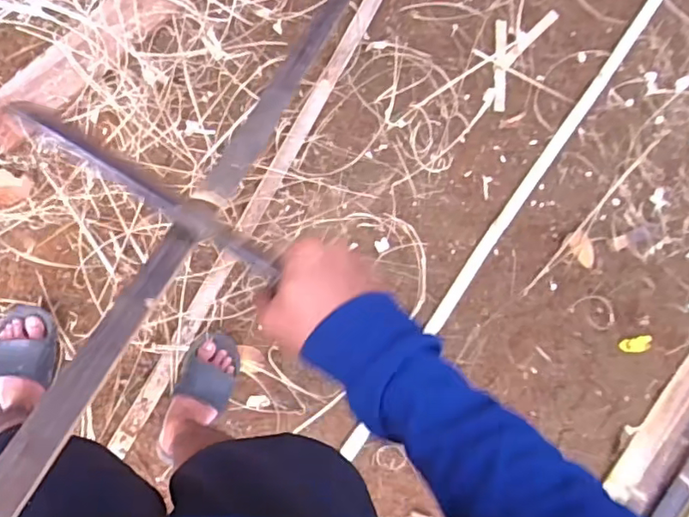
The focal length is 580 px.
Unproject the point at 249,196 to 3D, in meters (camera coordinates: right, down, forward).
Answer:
(-0.209, -0.135, 1.243)

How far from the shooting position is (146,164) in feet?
3.879

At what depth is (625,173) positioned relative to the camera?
1590 millimetres

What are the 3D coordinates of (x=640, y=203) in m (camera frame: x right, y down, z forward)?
(0.778, -0.147, 1.617)

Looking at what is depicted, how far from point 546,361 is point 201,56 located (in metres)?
1.105

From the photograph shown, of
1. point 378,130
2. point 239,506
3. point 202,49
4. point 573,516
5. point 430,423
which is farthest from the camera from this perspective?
point 378,130

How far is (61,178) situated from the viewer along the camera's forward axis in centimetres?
112.9

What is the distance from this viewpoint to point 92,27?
1123 mm

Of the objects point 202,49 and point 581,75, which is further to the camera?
point 581,75

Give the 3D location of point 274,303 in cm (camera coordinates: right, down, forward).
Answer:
(-5.3, 3.4, 42.9)

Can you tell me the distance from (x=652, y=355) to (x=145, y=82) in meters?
1.494

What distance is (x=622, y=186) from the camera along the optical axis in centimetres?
159.8

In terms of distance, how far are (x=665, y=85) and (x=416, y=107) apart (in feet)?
2.434

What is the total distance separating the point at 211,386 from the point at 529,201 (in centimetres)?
89.8

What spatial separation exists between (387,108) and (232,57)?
36.8 cm

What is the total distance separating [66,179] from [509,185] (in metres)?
1.022

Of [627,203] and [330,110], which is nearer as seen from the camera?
[330,110]

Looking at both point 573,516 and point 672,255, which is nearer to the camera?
point 573,516

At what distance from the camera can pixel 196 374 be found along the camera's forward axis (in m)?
1.219

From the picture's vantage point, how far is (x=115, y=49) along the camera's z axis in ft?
3.697

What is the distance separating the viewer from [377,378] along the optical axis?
1.293 ft

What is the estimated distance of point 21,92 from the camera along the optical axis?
1068 mm

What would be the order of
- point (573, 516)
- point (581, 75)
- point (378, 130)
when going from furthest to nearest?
1. point (581, 75)
2. point (378, 130)
3. point (573, 516)
